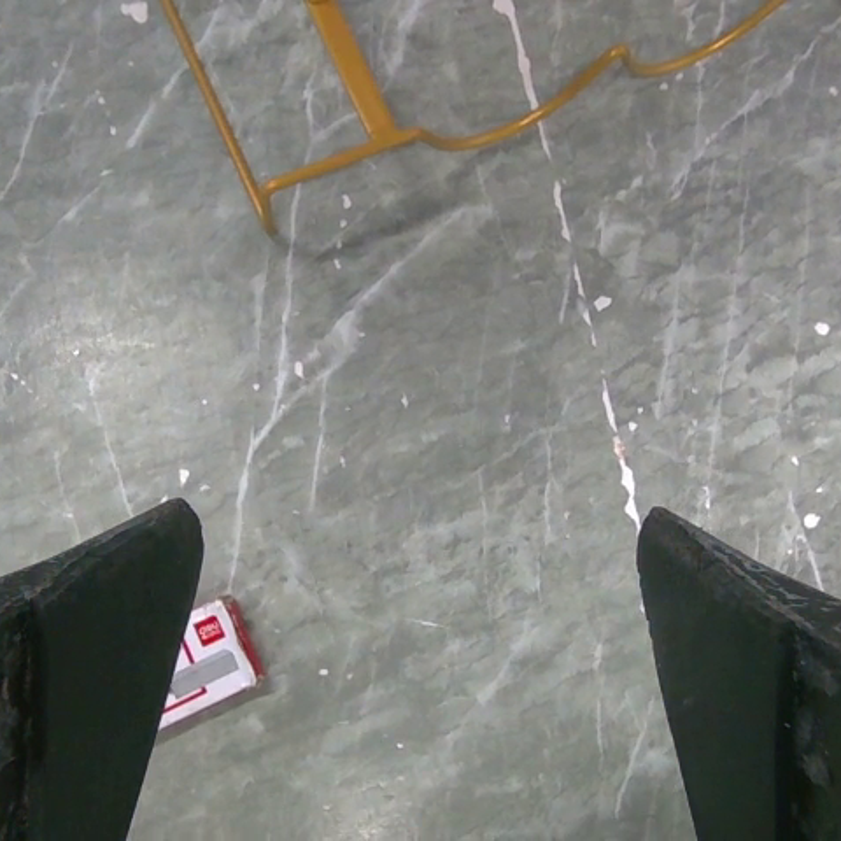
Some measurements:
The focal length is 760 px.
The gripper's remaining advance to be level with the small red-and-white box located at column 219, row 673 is 3.0 centimeters.
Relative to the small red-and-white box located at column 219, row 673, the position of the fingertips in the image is higher.
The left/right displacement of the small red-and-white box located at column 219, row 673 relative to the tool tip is 8.4 centimeters to the left.
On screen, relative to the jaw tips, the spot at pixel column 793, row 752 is lower.
